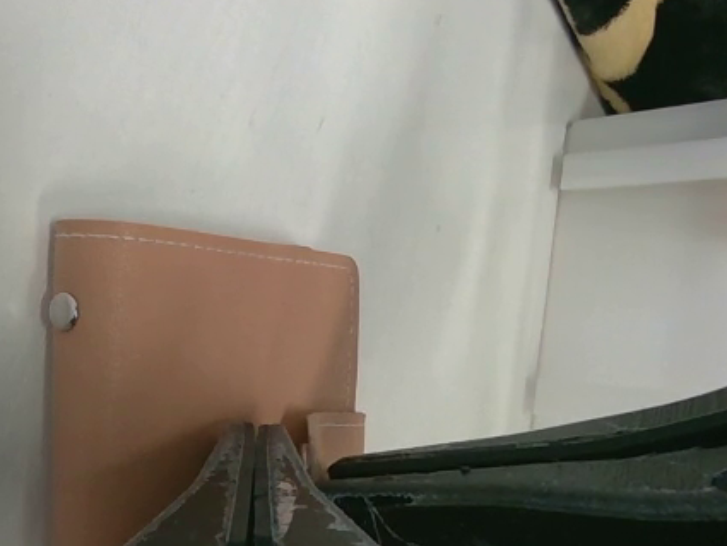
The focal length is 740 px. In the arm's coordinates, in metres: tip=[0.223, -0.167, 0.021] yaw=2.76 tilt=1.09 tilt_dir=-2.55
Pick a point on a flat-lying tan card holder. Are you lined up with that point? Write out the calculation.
Flat-lying tan card holder: at (209, 339)
Where the gripper would land if lowered straight down: (255, 442)
Gap right in the picture ≈ -0.009 m
Gap up in the picture ≈ 0.020 m
Picture right, in the arm's axes = (cos(yaw), sin(yaw)) = (cos(2.76), sin(2.76)) = (-0.928, 0.372)
Picture up, in the arm's axes = (-sin(yaw), cos(yaw)) = (-0.372, -0.928)
Move = gap right · picture right + gap up · picture up = -0.009 · (-0.928, 0.372) + 0.020 · (-0.372, -0.928) = (0.001, -0.022) m
Target = tip + move = (0.223, -0.167) + (0.001, -0.022) = (0.224, -0.189) m
Length of the move = √(0.001² + (-0.022)²) = 0.022 m
Lined up (within 0.02 m)? 0.022 ≥ 0.02, so no
